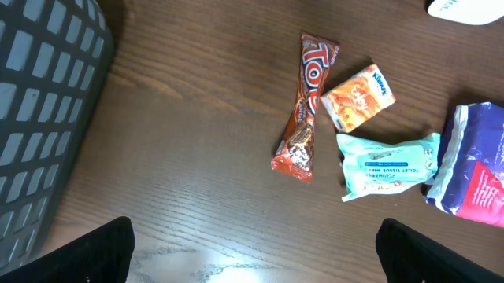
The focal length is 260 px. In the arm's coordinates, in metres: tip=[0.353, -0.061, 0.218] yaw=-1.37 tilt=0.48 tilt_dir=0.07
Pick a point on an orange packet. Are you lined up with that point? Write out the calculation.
Orange packet: pixel (354, 101)
Where the gripper would land: (240, 171)
Offset right in the picture ≈ 0.132 m
Offset up in the picture ≈ 0.085 m
Picture right, in the arm's axes = (cos(yaw), sin(yaw)) = (cos(-1.37), sin(-1.37)) = (0.199, -0.980)
Picture up, in the arm's axes = (-sin(yaw), cos(yaw)) = (0.980, 0.199)
Move = offset right · picture right + offset up · picture up = 0.132 · (0.199, -0.980) + 0.085 · (0.980, 0.199) = (0.110, -0.112) m
New position = tip + move = (0.353, -0.061) + (0.110, -0.112) = (0.463, -0.173) m
Length of the move = √(0.110² + (-0.112)²) = 0.157 m
Lined up (within 0.02 m)? 0.157 ≥ 0.02, so no
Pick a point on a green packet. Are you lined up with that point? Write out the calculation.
Green packet: pixel (386, 167)
Where the gripper would land: (240, 171)
Offset right in the picture ≈ 0.164 m
Offset up in the picture ≈ 0.009 m
Picture right, in the arm's axes = (cos(yaw), sin(yaw)) = (cos(-1.37), sin(-1.37)) = (0.199, -0.980)
Picture up, in the arm's axes = (-sin(yaw), cos(yaw)) = (0.980, 0.199)
Move = offset right · picture right + offset up · picture up = 0.164 · (0.199, -0.980) + 0.009 · (0.980, 0.199) = (0.041, -0.159) m
New position = tip + move = (0.353, -0.061) + (0.041, -0.159) = (0.394, -0.220) m
Length of the move = √(0.041² + (-0.159)²) = 0.164 m
Lined up (within 0.02 m)? 0.164 ≥ 0.02, so no
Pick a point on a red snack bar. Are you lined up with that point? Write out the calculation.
Red snack bar: pixel (293, 159)
Where the gripper would land: (240, 171)
Offset right in the picture ≈ 0.061 m
Offset up in the picture ≈ 0.016 m
Picture right, in the arm's axes = (cos(yaw), sin(yaw)) = (cos(-1.37), sin(-1.37)) = (0.199, -0.980)
Picture up, in the arm's axes = (-sin(yaw), cos(yaw)) = (0.980, 0.199)
Move = offset right · picture right + offset up · picture up = 0.061 · (0.199, -0.980) + 0.016 · (0.980, 0.199) = (0.028, -0.057) m
New position = tip + move = (0.353, -0.061) + (0.028, -0.057) = (0.381, -0.118) m
Length of the move = √(0.028² + (-0.057)²) = 0.064 m
Lined up (within 0.02 m)? 0.064 ≥ 0.02, so no
